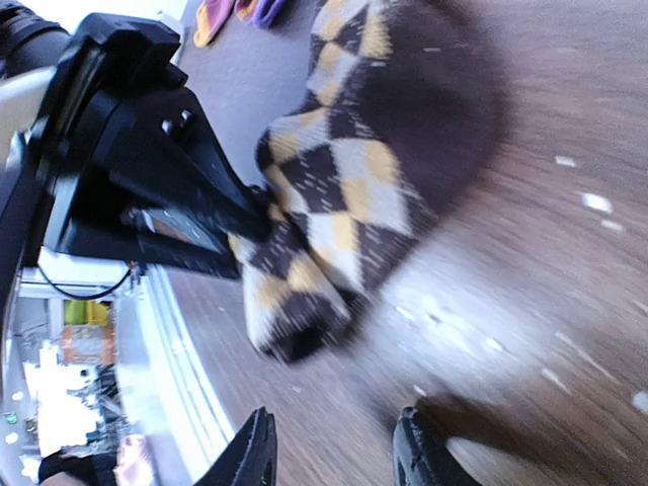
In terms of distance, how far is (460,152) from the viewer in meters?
0.088

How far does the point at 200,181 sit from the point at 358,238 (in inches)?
2.24

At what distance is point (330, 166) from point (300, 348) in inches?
2.67

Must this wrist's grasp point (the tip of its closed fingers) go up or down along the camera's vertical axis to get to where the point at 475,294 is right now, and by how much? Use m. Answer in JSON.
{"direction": "up", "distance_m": 0.041}

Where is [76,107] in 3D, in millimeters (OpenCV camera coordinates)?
(-81, -42, 83)

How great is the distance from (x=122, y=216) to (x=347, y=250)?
9.2 cm

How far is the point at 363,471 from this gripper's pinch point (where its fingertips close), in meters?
0.032

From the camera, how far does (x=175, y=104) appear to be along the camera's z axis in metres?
0.120

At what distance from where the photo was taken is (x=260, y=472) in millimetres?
74

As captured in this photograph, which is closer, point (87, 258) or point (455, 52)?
point (455, 52)

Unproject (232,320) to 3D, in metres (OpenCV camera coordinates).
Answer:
(-0.056, 0.046, 0.190)

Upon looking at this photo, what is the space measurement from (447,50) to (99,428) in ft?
12.464

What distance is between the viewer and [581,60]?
0.197 ft

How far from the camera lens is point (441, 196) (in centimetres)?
9.2

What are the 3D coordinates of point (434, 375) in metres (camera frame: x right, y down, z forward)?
(0.030, 0.038, 0.089)

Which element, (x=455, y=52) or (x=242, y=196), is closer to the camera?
(x=455, y=52)

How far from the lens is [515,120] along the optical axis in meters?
0.075

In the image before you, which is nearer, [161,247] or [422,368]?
[422,368]

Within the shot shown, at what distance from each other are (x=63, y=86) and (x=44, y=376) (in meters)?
3.426

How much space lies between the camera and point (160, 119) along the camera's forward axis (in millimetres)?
104

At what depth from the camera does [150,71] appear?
0.362ft

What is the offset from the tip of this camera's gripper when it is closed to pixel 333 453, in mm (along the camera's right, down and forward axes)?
(0, 28, 25)

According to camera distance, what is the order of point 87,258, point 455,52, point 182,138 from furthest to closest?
point 182,138
point 87,258
point 455,52

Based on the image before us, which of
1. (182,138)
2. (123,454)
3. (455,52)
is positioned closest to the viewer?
(455,52)

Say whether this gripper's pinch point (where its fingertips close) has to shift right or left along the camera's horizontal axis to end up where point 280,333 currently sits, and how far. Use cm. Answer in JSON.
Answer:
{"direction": "left", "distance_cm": 1.9}

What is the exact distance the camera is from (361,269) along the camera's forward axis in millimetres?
111

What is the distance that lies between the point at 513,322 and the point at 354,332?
5.6 cm
